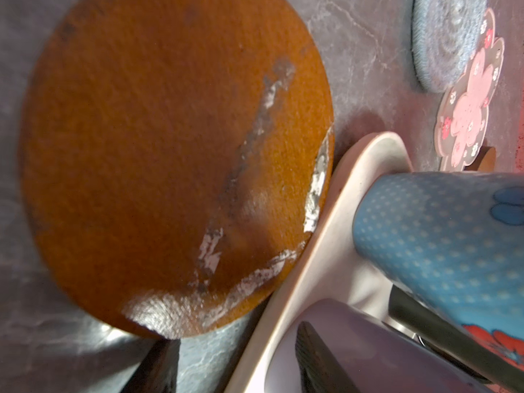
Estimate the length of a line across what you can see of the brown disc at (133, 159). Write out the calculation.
Physical span ~ 10.4 cm
Edge pixels: (20, 159), (331, 159)
Span in pixels = 331 - 20 = 311 px
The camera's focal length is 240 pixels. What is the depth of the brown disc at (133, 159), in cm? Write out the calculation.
Distance from the camera = focal length * physical span / span in pixels = 240 * 10.4 / 311 = 8.0 cm
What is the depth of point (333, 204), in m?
0.115
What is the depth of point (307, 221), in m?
0.109
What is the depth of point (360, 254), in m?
0.160
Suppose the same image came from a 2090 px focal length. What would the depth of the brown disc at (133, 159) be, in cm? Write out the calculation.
Distance from the camera = focal length * physical span / span in pixels = 2090 * 10.4 / 311 = 69.9 cm
